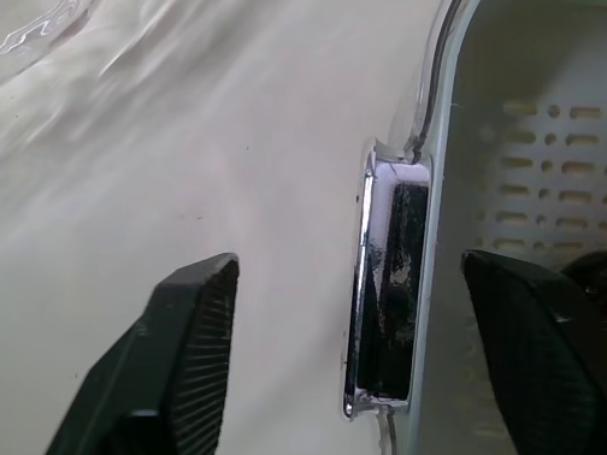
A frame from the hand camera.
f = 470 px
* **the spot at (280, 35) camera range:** 15 cm
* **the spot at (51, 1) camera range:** 15 cm
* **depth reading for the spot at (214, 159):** 15 cm
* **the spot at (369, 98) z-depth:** 15 cm
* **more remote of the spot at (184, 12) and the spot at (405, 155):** The spot at (184, 12)
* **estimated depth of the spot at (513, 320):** 8 cm
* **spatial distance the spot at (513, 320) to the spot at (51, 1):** 17 cm
